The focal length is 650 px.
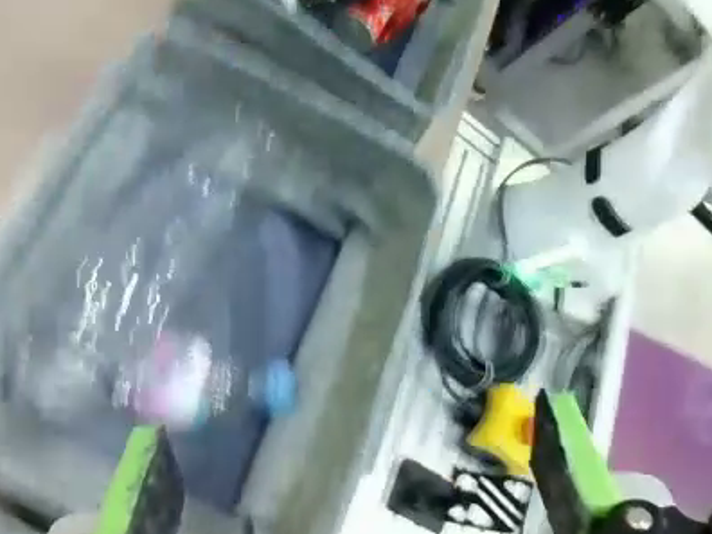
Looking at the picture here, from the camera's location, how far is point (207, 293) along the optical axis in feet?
1.418

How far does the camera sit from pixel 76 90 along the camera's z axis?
1.403 feet

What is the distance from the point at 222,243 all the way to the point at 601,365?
1.881ft

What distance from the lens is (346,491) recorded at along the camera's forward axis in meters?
0.338

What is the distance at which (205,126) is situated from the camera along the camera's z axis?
44.8 cm

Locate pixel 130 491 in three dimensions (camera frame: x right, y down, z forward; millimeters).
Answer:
(-43, 43, 115)

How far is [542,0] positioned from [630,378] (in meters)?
1.705

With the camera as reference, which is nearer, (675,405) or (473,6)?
(473,6)

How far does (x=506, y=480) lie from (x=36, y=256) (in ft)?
1.849

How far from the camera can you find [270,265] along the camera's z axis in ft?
1.531

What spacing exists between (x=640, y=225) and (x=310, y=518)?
52.2 cm

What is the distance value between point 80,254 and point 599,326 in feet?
2.274

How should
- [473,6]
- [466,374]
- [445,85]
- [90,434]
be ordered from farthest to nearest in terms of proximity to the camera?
[466,374] → [473,6] → [445,85] → [90,434]

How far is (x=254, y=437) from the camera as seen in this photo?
414mm

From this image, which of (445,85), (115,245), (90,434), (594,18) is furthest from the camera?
(594,18)

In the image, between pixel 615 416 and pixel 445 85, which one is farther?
pixel 615 416

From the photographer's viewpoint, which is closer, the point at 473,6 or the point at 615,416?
the point at 473,6

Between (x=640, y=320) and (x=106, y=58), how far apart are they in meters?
0.743

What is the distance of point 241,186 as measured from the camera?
0.467 metres

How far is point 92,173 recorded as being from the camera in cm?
40.2

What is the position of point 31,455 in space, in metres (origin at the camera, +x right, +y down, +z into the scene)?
(-0.180, 0.106, 0.322)

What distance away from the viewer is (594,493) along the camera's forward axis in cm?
11.0

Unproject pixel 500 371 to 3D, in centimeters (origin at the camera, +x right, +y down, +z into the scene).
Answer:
(16.7, 12.0, 73.2)
